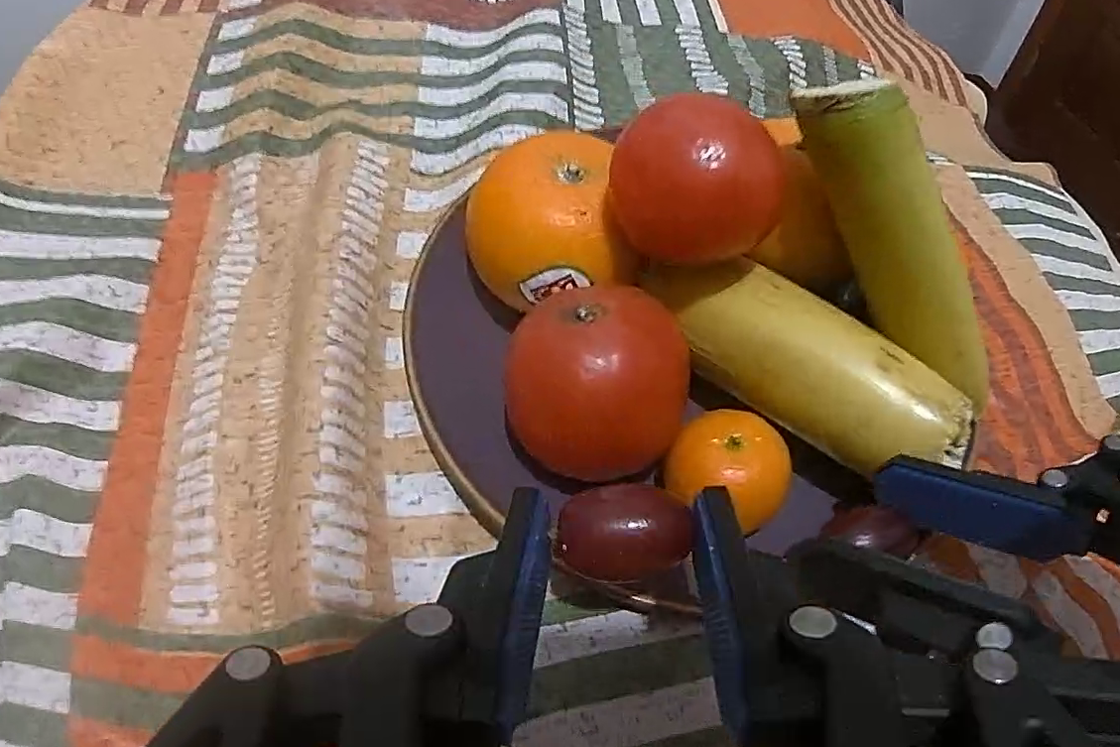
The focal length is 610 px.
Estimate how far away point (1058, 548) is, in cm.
11.3
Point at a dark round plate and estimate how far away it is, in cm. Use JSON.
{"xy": [455, 326], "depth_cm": 17.8}
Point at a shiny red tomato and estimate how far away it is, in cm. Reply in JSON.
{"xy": [698, 170], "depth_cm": 14.2}
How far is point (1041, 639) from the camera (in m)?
0.085
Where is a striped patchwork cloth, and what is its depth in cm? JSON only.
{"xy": [125, 425], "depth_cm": 15.1}
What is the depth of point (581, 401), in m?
0.140
